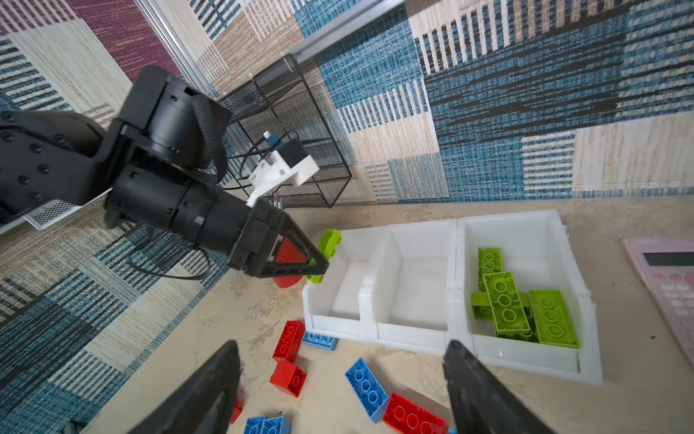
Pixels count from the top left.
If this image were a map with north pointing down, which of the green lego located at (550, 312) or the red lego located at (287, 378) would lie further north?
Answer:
the red lego
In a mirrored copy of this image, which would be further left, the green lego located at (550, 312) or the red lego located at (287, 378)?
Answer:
the green lego
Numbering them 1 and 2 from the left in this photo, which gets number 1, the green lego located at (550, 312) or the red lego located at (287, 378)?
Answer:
the red lego
